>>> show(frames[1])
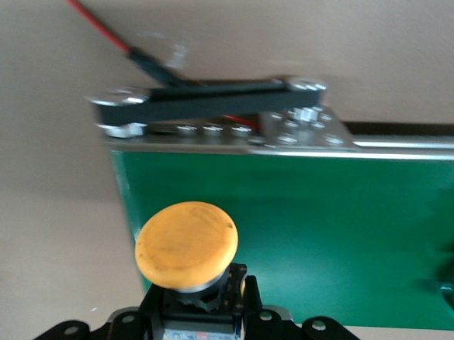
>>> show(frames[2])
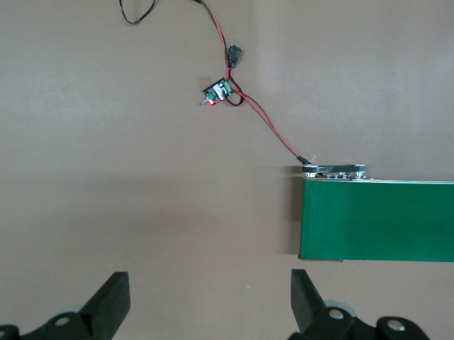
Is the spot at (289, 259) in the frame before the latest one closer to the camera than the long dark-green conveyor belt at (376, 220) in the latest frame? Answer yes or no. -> Yes.
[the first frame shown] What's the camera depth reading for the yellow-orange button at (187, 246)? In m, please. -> About 0.109 metres.
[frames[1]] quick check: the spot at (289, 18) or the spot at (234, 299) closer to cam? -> The spot at (234, 299).
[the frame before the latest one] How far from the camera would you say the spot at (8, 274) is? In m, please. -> About 0.324 metres.
